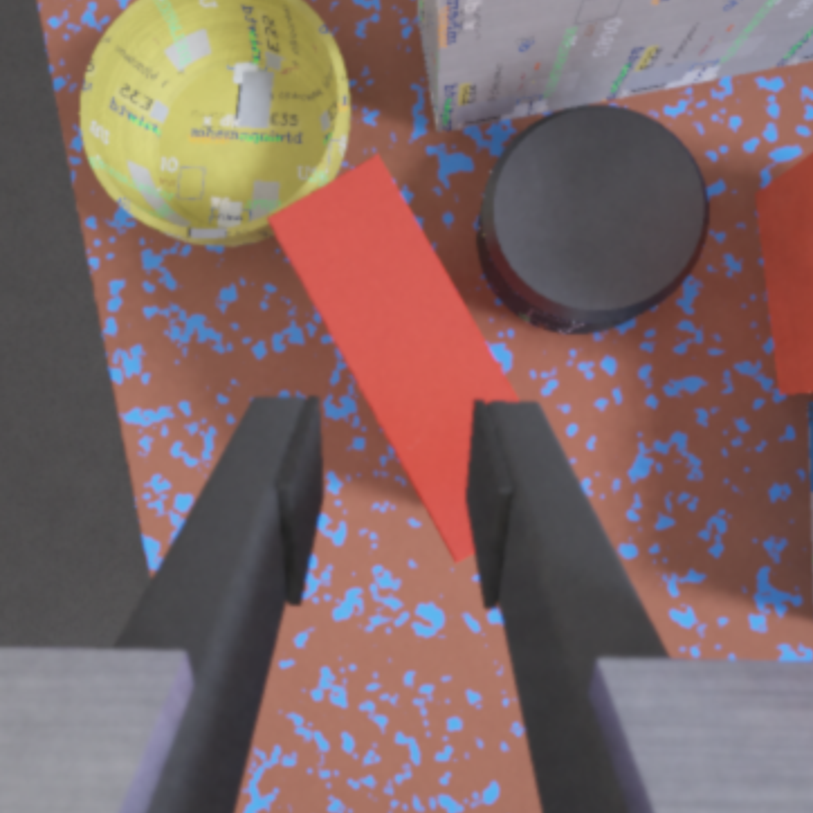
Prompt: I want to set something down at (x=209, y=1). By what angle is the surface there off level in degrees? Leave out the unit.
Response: 82

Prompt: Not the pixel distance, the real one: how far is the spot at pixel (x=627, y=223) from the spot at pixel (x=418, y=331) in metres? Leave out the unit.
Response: 0.104

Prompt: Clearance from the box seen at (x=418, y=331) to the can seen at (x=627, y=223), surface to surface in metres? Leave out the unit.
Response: 0.026

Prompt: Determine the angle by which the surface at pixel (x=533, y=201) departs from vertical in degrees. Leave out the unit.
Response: 90

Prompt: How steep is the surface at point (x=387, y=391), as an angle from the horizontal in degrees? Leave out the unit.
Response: 0

